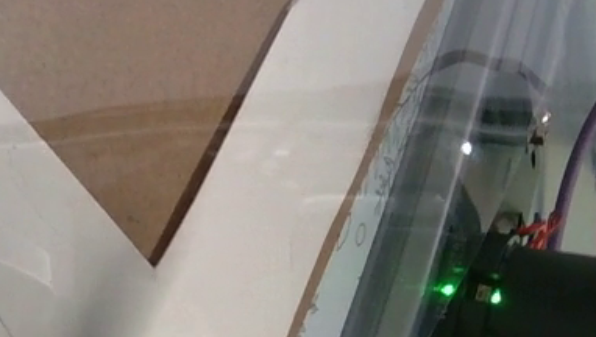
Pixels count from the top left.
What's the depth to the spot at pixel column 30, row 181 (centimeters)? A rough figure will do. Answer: 8 centimeters
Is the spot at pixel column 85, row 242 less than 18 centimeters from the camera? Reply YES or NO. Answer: YES
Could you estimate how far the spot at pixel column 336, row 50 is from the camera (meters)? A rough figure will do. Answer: 0.16 meters
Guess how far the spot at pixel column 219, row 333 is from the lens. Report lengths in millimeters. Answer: 122 millimeters
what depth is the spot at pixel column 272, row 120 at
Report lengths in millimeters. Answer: 134 millimeters
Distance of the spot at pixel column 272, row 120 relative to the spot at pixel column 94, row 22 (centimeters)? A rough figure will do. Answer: 5 centimeters
